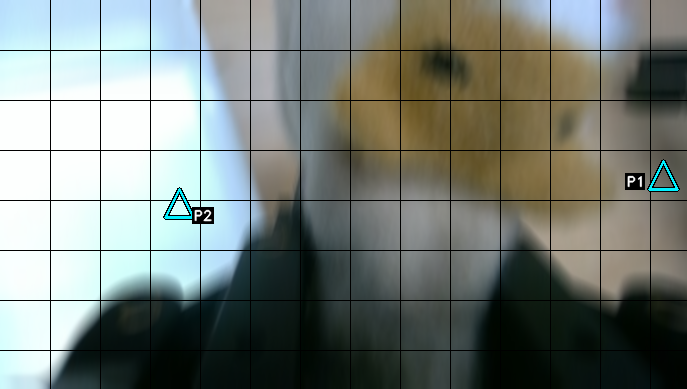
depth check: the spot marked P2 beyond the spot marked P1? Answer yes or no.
no
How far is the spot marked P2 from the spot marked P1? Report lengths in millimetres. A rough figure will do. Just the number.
456
